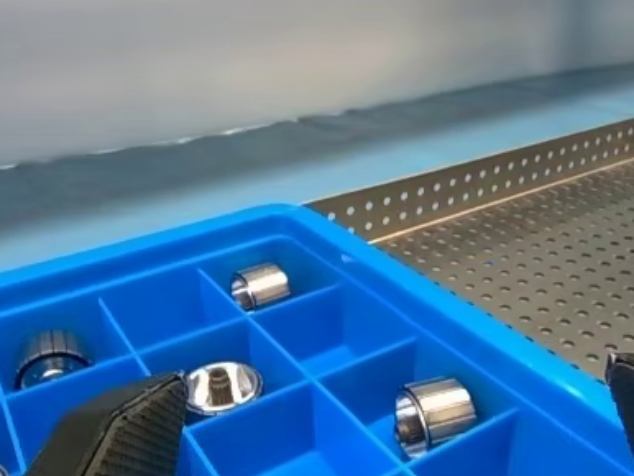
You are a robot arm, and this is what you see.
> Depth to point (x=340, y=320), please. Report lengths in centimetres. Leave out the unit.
30.8
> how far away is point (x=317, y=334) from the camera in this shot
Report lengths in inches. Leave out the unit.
11.9
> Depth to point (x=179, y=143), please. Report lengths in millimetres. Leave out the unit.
666
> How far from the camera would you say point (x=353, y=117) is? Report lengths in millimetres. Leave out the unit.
705
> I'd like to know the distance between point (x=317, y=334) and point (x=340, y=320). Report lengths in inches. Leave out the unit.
0.5
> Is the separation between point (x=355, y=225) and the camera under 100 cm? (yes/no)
yes
